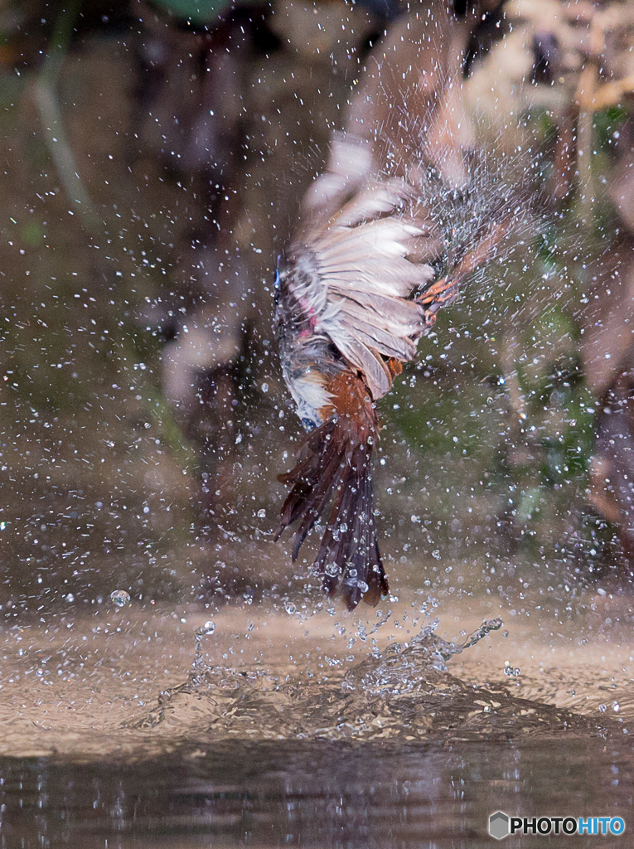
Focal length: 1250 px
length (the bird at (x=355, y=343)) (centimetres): 14.5
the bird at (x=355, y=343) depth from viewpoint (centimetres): 40.8
